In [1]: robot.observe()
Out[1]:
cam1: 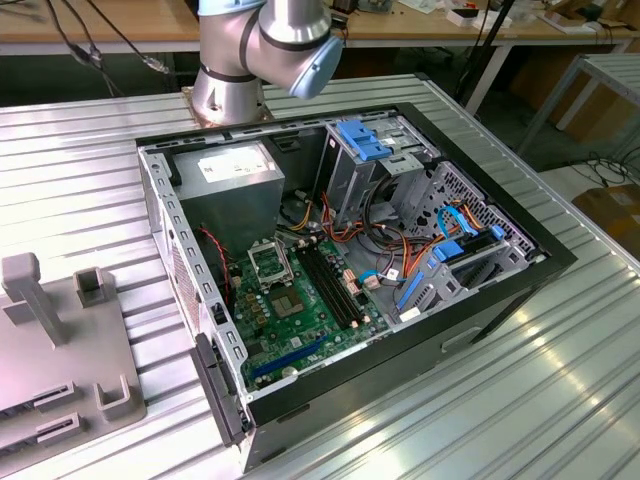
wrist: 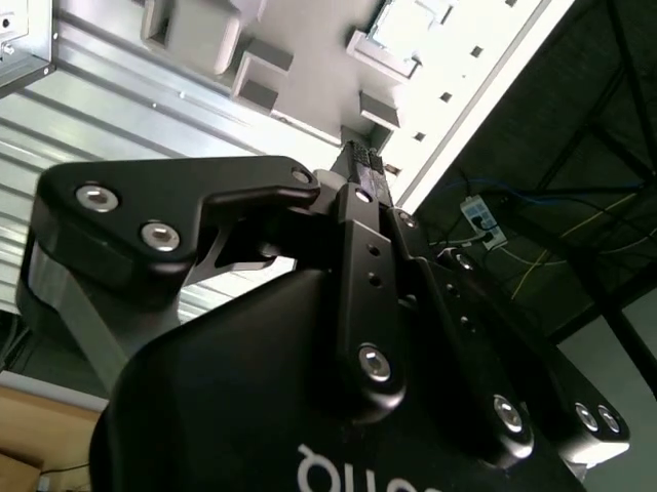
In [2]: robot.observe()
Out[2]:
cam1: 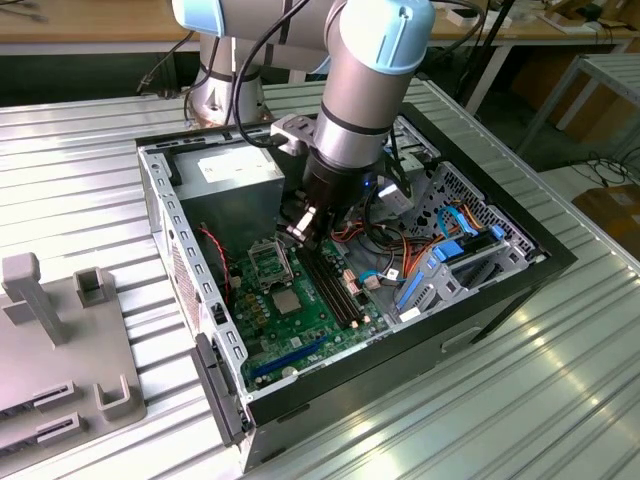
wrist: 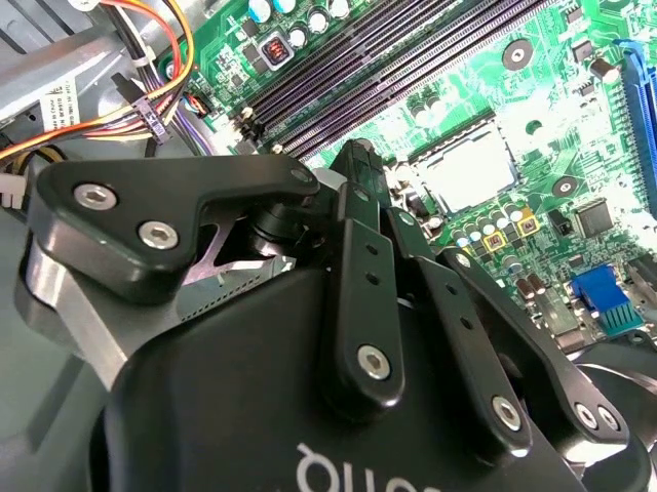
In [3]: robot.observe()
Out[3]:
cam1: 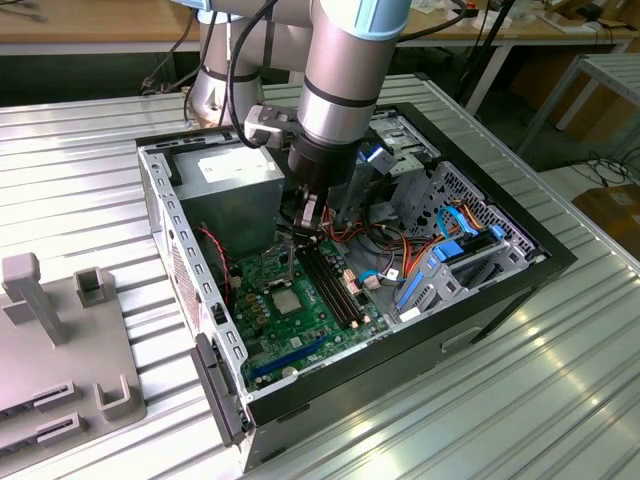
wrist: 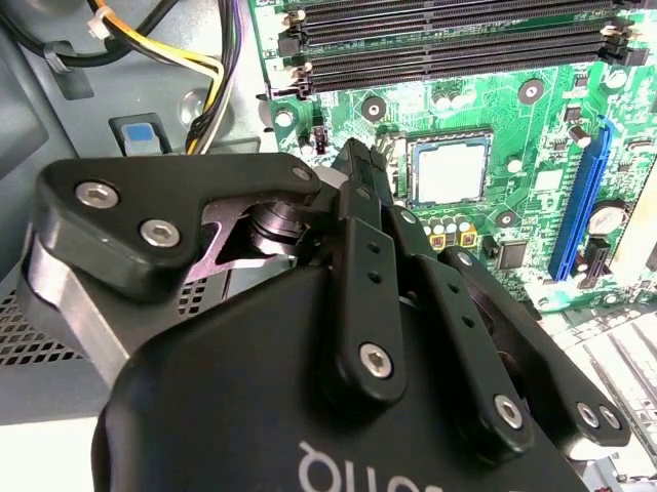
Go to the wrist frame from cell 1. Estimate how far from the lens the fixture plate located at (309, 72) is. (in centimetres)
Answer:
Relative to the camera, the fixture plate located at (309, 72) sits at a depth of 32.4 centimeters.
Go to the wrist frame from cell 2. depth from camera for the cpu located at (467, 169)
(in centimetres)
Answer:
Measured from the camera, the cpu located at (467, 169) is 18.9 centimeters away.
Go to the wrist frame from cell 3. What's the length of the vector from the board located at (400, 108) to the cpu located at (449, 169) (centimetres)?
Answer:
A string stretched from the board located at (400, 108) to the cpu located at (449, 169) would measure 4.2 centimeters.
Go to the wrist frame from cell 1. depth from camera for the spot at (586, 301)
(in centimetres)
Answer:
The spot at (586, 301) has a depth from the camera of 160.2 centimeters.
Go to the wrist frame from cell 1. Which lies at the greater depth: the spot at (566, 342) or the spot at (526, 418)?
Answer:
Of the spot at (566, 342) and the spot at (526, 418), the one sitting further away is the spot at (566, 342).
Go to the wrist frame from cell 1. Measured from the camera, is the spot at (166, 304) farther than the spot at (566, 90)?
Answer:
no
